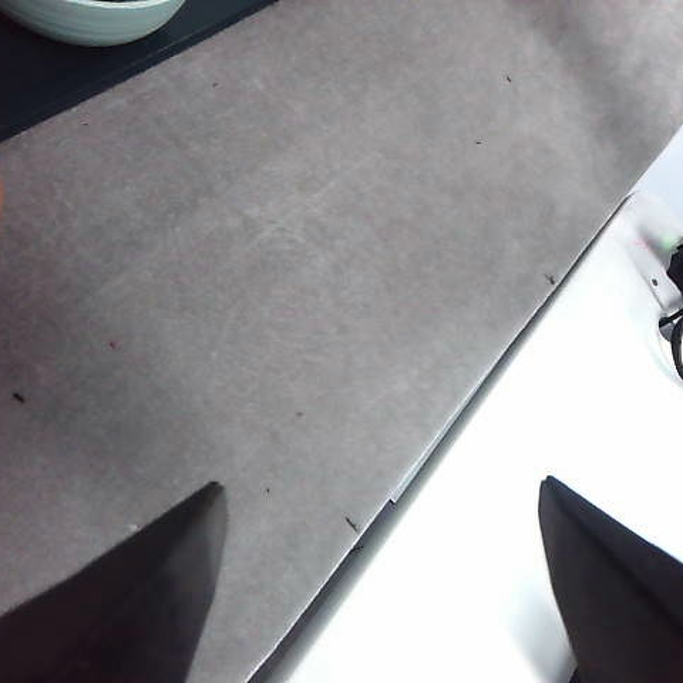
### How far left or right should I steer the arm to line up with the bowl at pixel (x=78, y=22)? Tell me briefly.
My estimate is 13.3 centimetres left.

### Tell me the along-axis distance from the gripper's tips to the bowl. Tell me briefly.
20.6 centimetres ahead.

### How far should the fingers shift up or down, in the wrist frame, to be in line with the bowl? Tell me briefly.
Jog 10.3 centimetres up.

